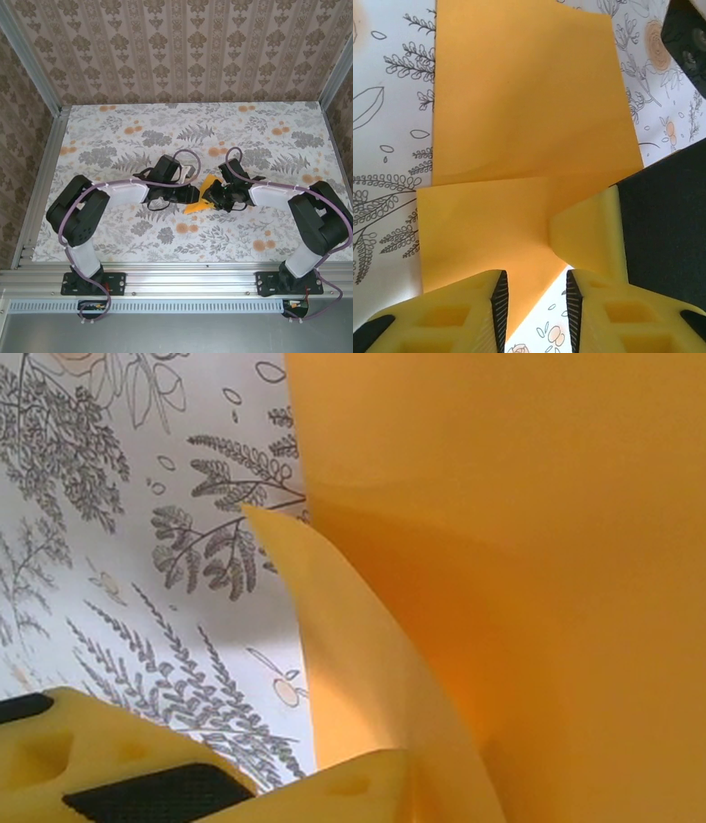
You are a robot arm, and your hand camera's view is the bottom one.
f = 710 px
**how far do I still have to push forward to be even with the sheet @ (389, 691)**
Around 0.014 m to go.

